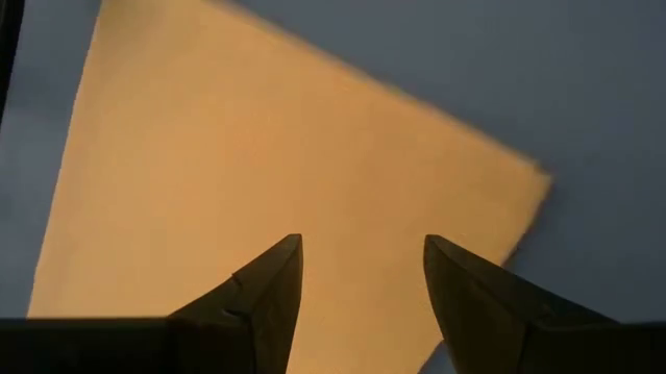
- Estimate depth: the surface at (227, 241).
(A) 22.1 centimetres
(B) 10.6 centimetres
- A
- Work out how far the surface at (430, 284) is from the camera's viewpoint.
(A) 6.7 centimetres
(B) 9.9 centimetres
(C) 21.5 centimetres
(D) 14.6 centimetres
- B
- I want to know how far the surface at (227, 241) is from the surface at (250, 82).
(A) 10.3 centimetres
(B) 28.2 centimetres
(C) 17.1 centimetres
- A
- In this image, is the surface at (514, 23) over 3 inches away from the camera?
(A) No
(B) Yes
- B
